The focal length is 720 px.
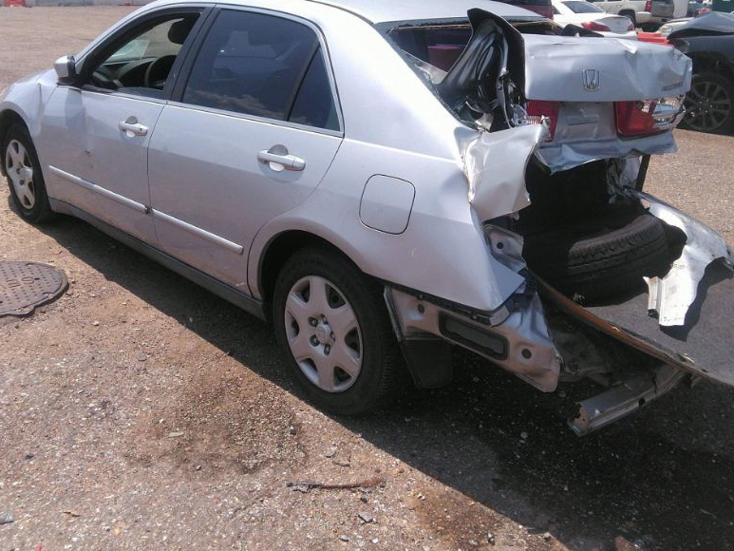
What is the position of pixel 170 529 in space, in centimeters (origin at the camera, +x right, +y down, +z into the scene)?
(-69, 89, 258)

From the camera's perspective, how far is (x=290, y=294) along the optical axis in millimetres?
3216

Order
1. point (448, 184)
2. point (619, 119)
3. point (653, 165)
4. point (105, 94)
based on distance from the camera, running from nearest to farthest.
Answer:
point (448, 184) < point (619, 119) < point (105, 94) < point (653, 165)

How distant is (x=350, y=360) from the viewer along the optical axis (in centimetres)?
305

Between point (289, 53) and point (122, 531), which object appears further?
point (289, 53)

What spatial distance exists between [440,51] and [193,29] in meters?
1.41

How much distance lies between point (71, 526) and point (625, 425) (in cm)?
230

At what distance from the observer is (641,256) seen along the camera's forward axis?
2905 millimetres

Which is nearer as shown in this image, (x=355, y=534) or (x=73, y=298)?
(x=355, y=534)

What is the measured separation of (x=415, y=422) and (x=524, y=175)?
4.28 feet

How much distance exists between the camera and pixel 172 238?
380 cm

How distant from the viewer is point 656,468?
2971mm

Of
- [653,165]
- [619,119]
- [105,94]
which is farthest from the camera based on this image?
[653,165]

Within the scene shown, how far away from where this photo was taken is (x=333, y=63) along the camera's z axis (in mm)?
3031

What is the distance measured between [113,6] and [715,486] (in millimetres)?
39753

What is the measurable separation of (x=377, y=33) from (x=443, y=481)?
1.84 metres

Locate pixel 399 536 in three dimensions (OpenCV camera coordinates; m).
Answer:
(0.11, 0.91, 2.59)

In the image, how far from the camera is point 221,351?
3.74 metres

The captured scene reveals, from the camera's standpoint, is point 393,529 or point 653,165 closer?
point 393,529

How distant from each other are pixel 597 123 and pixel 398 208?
0.97 metres

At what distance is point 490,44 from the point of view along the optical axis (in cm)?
283

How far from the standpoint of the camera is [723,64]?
28.4 feet

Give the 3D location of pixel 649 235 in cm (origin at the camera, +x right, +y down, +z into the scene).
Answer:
(117, -17, 296)
